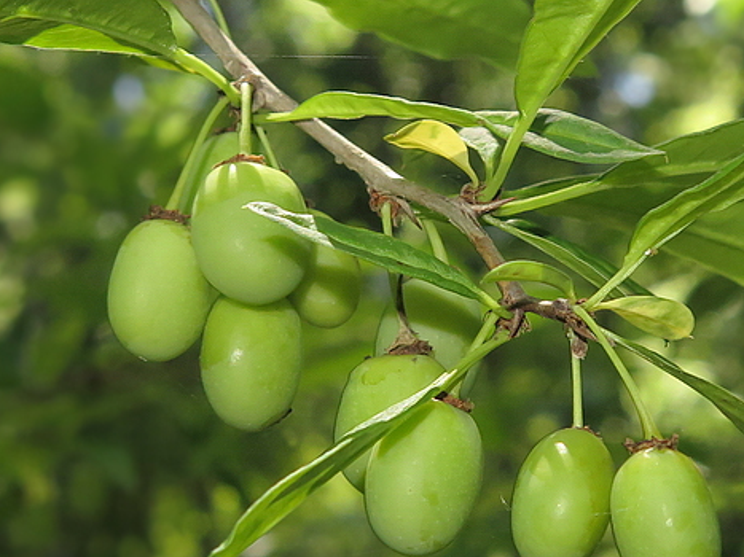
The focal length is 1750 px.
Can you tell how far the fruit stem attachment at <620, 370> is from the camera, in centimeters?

21.2 cm.

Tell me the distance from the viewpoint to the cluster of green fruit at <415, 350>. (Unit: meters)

0.222 m.

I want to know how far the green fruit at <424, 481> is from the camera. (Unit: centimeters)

21.2 cm.

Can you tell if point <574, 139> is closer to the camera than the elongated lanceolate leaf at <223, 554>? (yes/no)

No.

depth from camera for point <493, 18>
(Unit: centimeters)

26.6 cm.

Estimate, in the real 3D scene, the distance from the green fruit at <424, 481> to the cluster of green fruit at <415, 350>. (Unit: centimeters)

1.8 cm.

